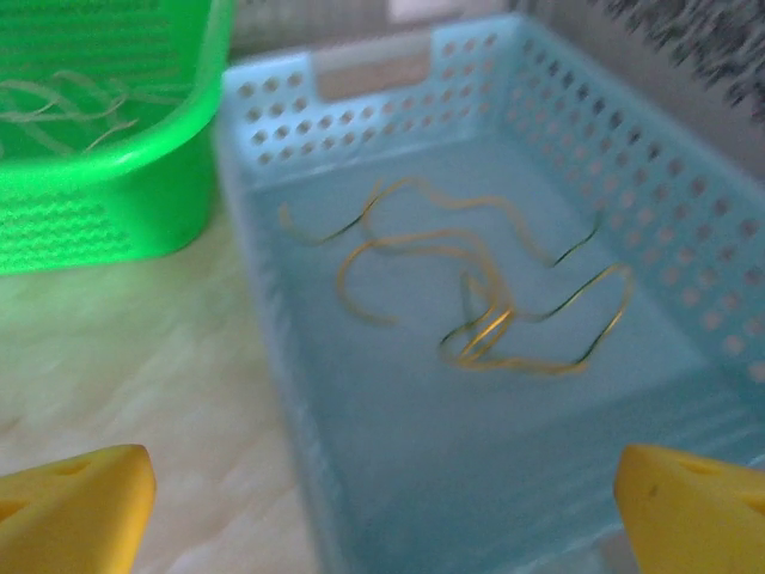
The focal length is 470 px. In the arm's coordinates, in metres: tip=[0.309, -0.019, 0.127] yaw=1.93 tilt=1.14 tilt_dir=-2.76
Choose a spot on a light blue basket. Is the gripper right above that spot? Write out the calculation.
Light blue basket: pixel (275, 347)
Where the gripper would land: (395, 572)
Error right in the picture ~ -0.037 m
Error up in the picture ~ 0.050 m
Picture right, in the arm's axes = (cos(yaw), sin(yaw)) = (cos(1.93), sin(1.93)) = (-0.352, 0.936)
Picture up, in the arm's axes = (-sin(yaw), cos(yaw)) = (-0.936, -0.352)
Move = error right * picture right + error up * picture up = -0.037 * (-0.352, 0.936) + 0.050 * (-0.936, -0.352) = (-0.034, -0.052) m
Target = tip + move = (0.309, -0.019) + (-0.034, -0.052) = (0.275, -0.071) m
Distance to move = sqrt((-0.034)**2 + (-0.052)**2) = 0.062 m
Lined up (within 0.02 m)? 0.062 >= 0.02, so no
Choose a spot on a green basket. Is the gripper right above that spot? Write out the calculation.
Green basket: pixel (108, 202)
Where the gripper would land: (395, 572)
Error right in the picture ~ -0.140 m
Error up in the picture ~ 0.151 m
Picture right, in the arm's axes = (cos(yaw), sin(yaw)) = (cos(1.93), sin(1.93)) = (-0.352, 0.936)
Picture up, in the arm's axes = (-sin(yaw), cos(yaw)) = (-0.936, -0.352)
Move = error right * picture right + error up * picture up = -0.140 * (-0.352, 0.936) + 0.151 * (-0.936, -0.352) = (-0.092, -0.184) m
Target = tip + move = (0.309, -0.019) + (-0.092, -0.184) = (0.217, -0.203) m
Distance to move = sqrt((-0.092)**2 + (-0.184)**2) = 0.206 m
Lined up (within 0.02 m)? 0.206 >= 0.02, so no
